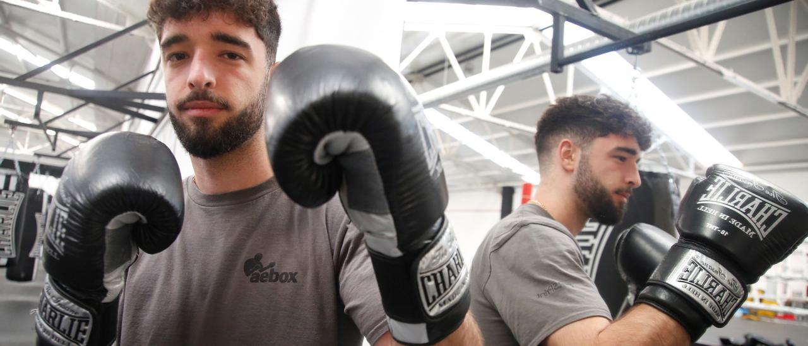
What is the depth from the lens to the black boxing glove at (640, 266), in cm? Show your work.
Edges: (673, 236), (619, 312)
Real size across the view ≈ 31.6 cm
Apparent size = √((673 − 619)² + (312 − 236)²) = 93 px
Focal length ≈ 490 px
Depth = focal length × real size / apparent size = 490 × 31.6 / 93 = 166.5 cm
